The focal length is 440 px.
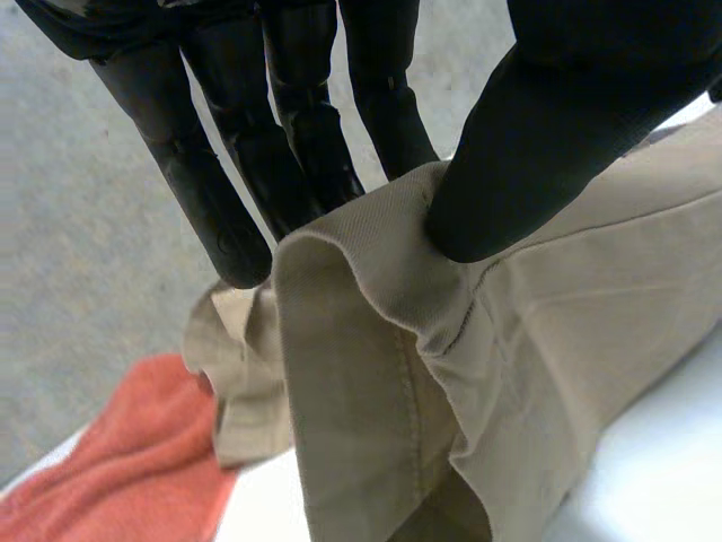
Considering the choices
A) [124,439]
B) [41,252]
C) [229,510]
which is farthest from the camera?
[41,252]

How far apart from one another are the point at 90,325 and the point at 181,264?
15.0 cm

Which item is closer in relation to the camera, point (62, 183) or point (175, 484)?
point (175, 484)

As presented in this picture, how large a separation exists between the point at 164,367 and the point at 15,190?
0.357 m

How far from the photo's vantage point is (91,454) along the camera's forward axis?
1.386 ft

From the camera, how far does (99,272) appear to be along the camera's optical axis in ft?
2.060

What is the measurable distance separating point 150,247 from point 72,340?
168 mm

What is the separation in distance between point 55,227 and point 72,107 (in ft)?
0.536

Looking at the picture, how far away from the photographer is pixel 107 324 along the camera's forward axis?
2.098 feet

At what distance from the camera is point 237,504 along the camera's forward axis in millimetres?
287

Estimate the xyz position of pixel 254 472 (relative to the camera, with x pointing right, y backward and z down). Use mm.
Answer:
(-75, -306, 137)

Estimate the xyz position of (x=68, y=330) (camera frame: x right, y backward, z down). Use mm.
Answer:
(-414, -619, 78)

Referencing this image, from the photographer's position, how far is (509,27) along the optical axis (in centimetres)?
86.9

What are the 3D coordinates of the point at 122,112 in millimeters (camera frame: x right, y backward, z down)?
(-336, -616, -228)

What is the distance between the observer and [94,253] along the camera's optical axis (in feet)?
2.040

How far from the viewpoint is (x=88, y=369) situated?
63.6 cm

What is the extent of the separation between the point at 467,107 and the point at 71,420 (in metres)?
0.849

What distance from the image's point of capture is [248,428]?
12.43 inches

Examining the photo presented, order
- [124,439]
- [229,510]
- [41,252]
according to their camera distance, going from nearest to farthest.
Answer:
[229,510]
[124,439]
[41,252]

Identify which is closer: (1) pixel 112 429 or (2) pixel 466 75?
(1) pixel 112 429

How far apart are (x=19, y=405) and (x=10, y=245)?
0.725ft

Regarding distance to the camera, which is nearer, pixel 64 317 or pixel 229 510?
pixel 229 510

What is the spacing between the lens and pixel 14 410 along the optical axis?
1.980 feet
